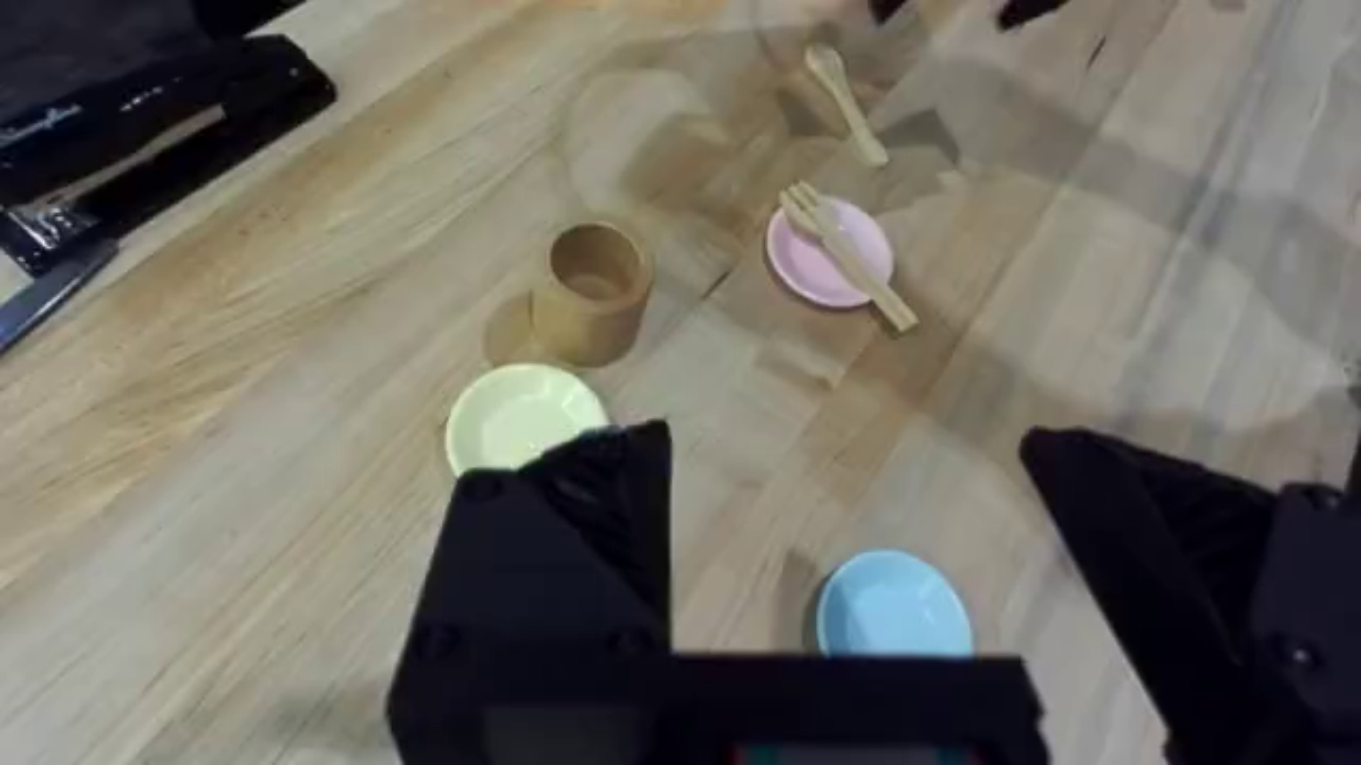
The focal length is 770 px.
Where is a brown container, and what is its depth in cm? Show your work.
Position in the image: (592, 304)
Edges: (567, 360), (616, 228)
Size in the image = √((616 - 567)² + (360 - 228)²) = 141 px
True size ≈ 7.2 cm
Depth = focal length × true size / size in the image = 770 × 7.2 / 141 = 39.3 cm
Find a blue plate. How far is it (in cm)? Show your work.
Position in the image: (889, 608)
Edges: (819, 601), (962, 604)
Size in the image = √((962 - 819)² + (604 - 601)²) = 143 px
True size ≈ 7.4 cm
Depth = focal length × true size / size in the image = 770 × 7.4 / 143 = 39.8 cm
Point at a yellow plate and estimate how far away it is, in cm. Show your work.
Position in the image: (526, 406)
Edges: (445, 447), (581, 382)
Size in the image = √((581 - 445)² + (447 - 382)²) = 151 px
True size ≈ 7.4 cm
Depth = focal length × true size / size in the image = 770 × 7.4 / 151 = 37.7 cm
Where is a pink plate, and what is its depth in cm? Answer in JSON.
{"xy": [804, 266], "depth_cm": 46.5}
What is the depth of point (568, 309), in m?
0.37
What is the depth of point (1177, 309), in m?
0.52
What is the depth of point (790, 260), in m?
0.46
